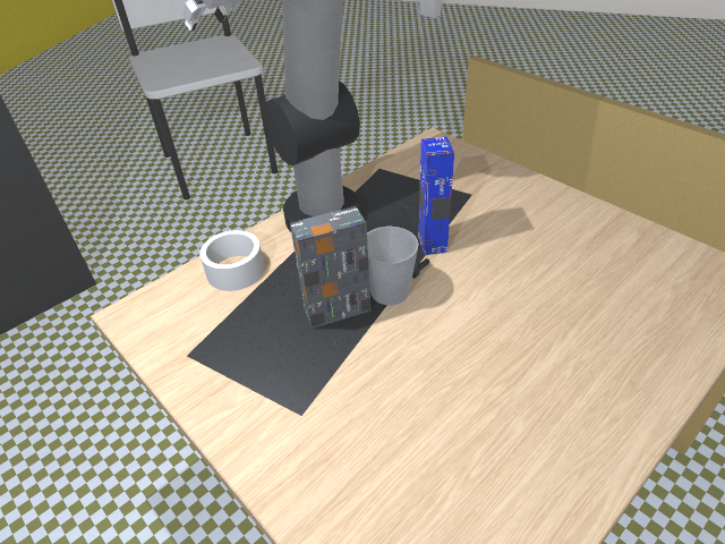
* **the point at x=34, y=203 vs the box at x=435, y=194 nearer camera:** the box at x=435, y=194
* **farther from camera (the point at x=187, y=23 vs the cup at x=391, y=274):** the point at x=187, y=23
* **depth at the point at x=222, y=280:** 87.9 cm
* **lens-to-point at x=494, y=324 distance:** 81.6 cm
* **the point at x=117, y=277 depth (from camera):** 194.8 cm
